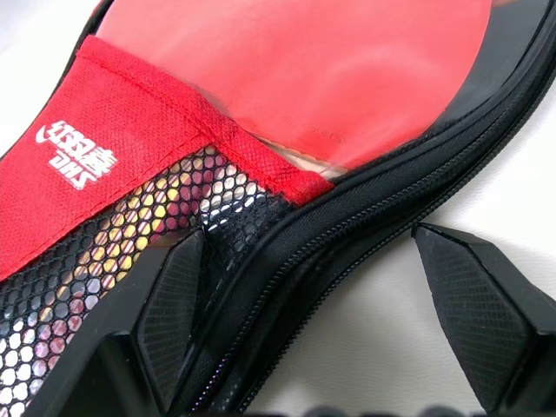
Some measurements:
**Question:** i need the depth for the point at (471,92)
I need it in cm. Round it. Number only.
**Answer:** 10

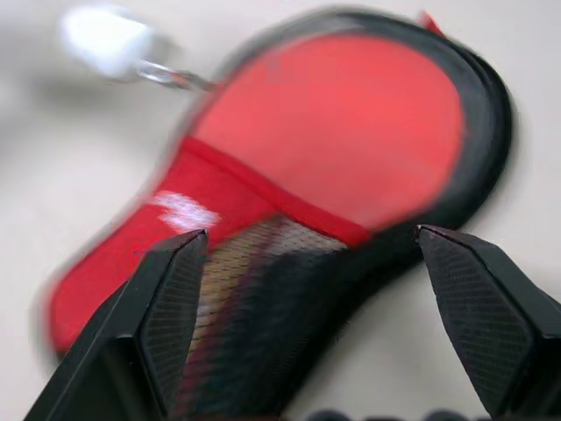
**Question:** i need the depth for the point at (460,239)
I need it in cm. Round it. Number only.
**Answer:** 8

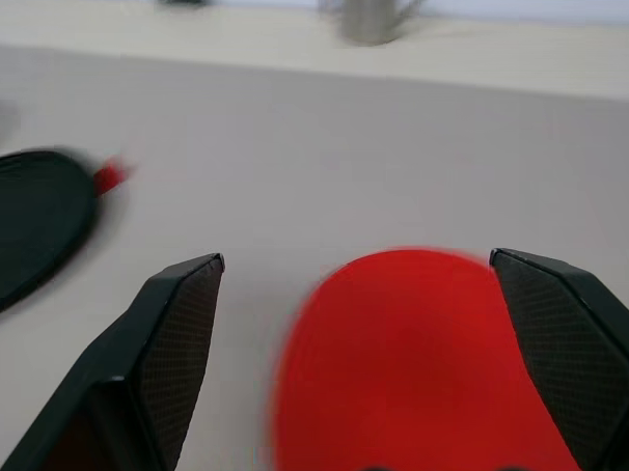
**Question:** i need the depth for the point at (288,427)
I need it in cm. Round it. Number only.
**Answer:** 18

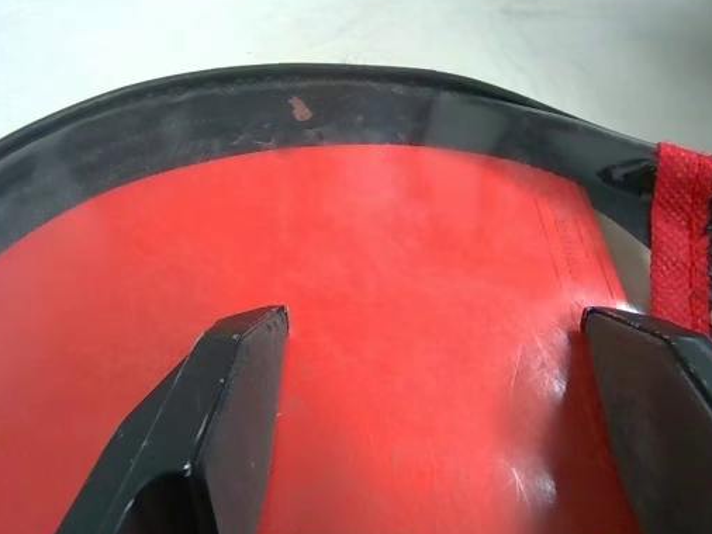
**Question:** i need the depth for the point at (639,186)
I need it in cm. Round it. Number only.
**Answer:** 12

